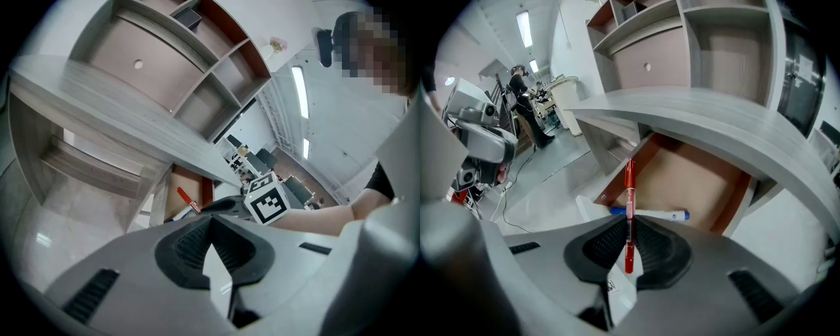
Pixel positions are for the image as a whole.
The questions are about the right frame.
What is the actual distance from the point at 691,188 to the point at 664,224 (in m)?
0.094

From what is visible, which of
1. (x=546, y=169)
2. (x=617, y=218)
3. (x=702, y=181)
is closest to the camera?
(x=617, y=218)

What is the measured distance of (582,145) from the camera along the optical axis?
1.030 m

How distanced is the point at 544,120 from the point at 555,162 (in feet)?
9.604

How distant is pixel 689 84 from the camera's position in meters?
0.229

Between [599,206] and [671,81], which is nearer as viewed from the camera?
[599,206]

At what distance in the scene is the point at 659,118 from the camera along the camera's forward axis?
0.073 m

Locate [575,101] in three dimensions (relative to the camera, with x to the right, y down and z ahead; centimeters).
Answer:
(-69.0, -82.3, 104.0)

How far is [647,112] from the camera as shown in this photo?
8.3 centimetres

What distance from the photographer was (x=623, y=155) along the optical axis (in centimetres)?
74.8

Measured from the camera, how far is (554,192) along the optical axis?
83.0cm

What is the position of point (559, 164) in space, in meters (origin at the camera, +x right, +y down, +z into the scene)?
(-0.726, -0.017, 0.907)

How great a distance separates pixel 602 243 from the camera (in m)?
0.067

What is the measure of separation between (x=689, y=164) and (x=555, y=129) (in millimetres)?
2724

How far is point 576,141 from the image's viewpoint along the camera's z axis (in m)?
1.139

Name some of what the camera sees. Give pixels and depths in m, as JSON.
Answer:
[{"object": "red pen", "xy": [628, 203], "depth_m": 0.111}, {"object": "open drawer", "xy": [696, 181], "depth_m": 0.143}, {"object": "blue cap", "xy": [617, 211], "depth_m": 0.188}]

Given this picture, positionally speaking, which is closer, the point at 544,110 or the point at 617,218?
the point at 617,218

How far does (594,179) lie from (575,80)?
55.11 inches
